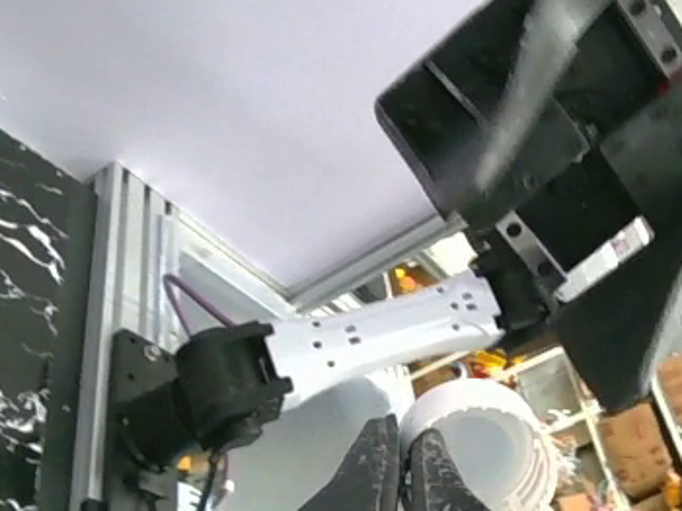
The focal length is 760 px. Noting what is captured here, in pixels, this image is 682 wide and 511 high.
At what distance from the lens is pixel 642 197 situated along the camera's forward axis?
27.2 cm

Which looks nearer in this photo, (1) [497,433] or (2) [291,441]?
(1) [497,433]

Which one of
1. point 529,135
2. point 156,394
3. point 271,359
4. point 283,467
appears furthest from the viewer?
point 283,467

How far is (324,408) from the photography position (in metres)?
0.940

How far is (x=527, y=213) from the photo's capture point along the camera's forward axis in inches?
11.55

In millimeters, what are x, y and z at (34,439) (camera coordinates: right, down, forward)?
(-224, 136, 568)

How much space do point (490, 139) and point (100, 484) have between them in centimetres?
48.6

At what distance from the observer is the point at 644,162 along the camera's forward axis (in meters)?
0.269

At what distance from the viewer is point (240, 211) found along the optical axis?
0.905 m

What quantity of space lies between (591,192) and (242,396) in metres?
0.349

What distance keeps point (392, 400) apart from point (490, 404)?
99.6 centimetres

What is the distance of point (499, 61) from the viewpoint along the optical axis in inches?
9.79

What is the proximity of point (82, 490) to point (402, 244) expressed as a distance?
1.624ft

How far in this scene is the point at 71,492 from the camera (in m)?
0.571

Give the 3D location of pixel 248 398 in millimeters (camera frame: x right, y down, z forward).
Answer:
(-68, 106, 563)

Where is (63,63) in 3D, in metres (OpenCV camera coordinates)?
(-0.251, -0.173, 0.741)

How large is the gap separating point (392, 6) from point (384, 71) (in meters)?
0.069

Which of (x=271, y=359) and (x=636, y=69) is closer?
(x=636, y=69)

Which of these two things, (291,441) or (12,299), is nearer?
(12,299)

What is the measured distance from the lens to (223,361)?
574mm

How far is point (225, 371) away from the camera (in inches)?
22.51

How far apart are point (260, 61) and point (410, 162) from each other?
0.570 meters

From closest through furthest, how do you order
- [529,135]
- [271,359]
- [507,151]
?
[507,151] → [529,135] → [271,359]
